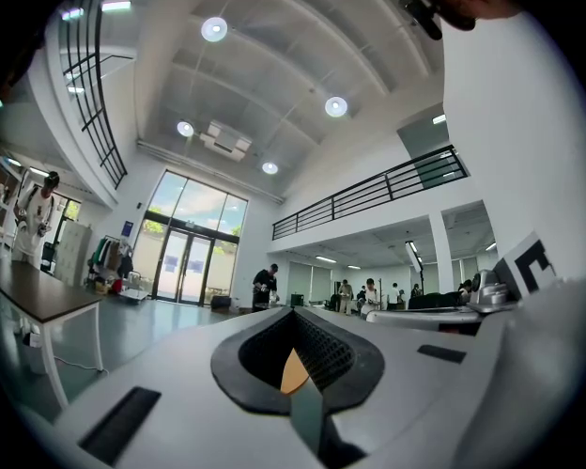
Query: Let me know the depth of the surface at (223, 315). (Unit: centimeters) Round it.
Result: It's about 328 centimeters away.
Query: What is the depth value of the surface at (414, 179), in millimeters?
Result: It's 2069 millimeters away.
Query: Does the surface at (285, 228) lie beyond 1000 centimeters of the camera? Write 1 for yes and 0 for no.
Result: 0
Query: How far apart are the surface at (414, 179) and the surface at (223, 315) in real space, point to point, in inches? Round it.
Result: Just about 211 inches.
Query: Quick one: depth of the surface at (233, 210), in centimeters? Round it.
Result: Around 494 centimeters.
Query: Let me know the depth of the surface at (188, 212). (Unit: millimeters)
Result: Approximately 3934 millimeters.
